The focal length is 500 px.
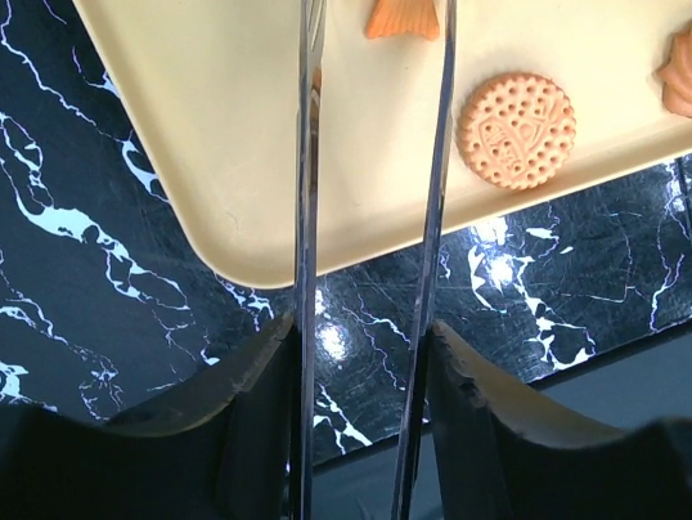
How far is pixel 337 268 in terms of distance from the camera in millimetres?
227

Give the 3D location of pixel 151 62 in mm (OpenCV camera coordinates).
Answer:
(-79, -81, 209)

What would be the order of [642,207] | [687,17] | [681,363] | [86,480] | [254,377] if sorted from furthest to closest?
[681,363] > [642,207] > [687,17] > [254,377] > [86,480]

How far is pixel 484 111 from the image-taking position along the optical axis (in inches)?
7.98

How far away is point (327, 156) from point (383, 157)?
0.98 inches

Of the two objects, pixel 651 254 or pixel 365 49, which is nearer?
pixel 365 49

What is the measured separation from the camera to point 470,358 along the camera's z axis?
0.355ft

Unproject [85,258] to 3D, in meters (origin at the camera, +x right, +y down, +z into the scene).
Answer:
(-0.122, -0.001, 0.240)

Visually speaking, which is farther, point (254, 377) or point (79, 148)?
point (79, 148)

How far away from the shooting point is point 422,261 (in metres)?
0.237

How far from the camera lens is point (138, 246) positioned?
23.8 cm

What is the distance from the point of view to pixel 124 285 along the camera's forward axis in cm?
24.5

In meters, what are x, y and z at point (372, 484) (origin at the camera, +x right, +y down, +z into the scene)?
(0.015, 0.128, 0.284)

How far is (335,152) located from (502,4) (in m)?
0.090

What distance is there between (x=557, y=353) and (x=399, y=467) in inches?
4.04

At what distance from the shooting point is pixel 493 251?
238 mm

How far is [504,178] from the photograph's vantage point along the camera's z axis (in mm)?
211

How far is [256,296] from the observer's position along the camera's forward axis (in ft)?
0.809

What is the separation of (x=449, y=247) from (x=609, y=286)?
0.085 meters

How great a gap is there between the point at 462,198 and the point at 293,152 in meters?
0.078

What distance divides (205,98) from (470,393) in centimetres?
17.4

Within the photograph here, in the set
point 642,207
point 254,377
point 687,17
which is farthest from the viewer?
point 642,207
